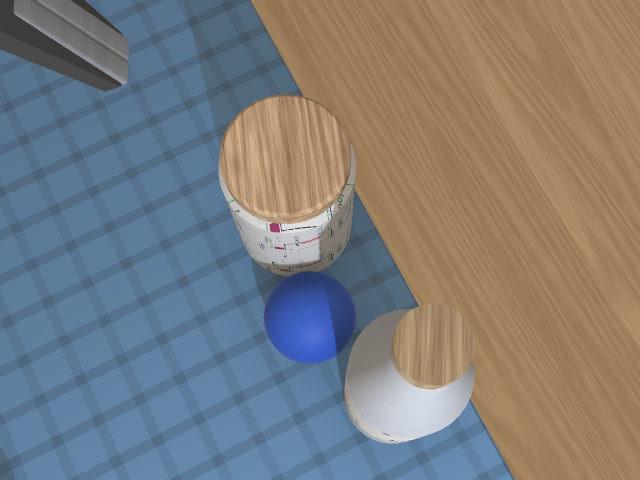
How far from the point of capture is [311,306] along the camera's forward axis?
1.598 ft

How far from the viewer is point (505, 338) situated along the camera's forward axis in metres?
1.418

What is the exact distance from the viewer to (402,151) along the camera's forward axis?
1.508 m

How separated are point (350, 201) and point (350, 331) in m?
0.085

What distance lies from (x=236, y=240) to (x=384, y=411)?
0.704 ft

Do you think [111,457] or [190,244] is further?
[190,244]

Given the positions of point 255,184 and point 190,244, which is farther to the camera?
point 190,244

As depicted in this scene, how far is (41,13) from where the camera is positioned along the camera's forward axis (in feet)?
0.726

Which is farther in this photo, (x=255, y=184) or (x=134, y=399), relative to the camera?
(x=134, y=399)

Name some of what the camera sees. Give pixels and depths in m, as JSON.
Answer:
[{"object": "bottle", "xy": [410, 373], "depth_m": 0.304}, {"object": "jar", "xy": [289, 182], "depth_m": 0.428}]

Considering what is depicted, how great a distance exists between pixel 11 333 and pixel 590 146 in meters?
1.204

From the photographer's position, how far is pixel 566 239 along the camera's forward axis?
1.461 m

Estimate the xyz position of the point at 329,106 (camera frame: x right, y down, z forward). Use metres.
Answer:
(0.017, -0.244, 1.533)

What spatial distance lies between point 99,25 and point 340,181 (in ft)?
0.666

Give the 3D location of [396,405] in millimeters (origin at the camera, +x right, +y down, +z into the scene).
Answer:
(33, 72, 365)

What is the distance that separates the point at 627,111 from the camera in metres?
1.522

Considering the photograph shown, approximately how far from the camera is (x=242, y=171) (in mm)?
430

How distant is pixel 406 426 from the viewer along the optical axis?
0.379 m
